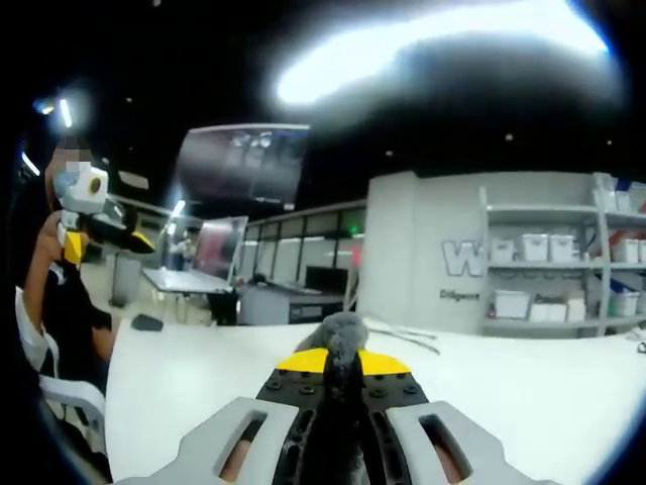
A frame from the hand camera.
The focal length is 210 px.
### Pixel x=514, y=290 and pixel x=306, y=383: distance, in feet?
~9.2 feet.

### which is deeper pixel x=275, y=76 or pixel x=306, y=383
Pixel x=275, y=76.

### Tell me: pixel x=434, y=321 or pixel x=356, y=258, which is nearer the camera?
Pixel x=434, y=321.

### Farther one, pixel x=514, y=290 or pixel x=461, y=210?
Pixel x=461, y=210.

